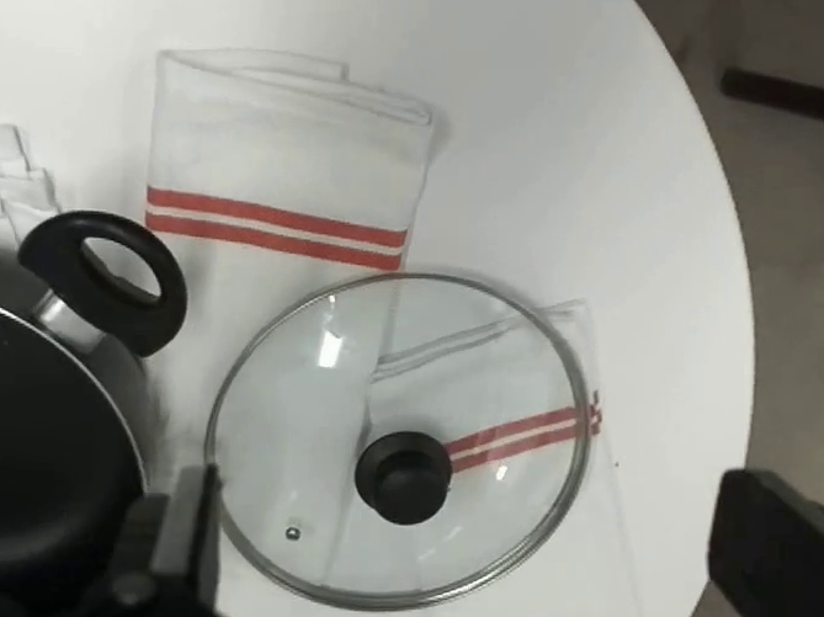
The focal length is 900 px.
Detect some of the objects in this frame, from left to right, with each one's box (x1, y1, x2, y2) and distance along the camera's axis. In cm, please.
white cloth towel: [145, 50, 432, 463], 51.0 cm
glass pot lid: [206, 272, 590, 610], 54.8 cm

